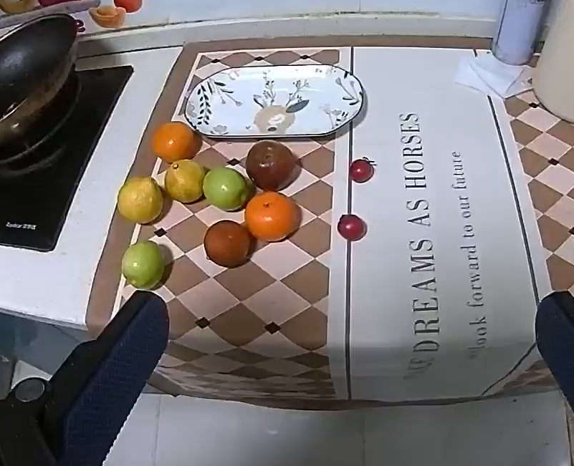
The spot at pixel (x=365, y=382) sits 57.4 cm from the camera.
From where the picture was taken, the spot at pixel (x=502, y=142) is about 59.1 cm away.
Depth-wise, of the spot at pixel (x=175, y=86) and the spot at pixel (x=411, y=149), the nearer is the spot at pixel (x=411, y=149).
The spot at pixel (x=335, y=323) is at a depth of 49.5 cm.
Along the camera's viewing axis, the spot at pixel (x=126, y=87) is 76.5 cm out.
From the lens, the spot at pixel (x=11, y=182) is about 67.4 cm away.
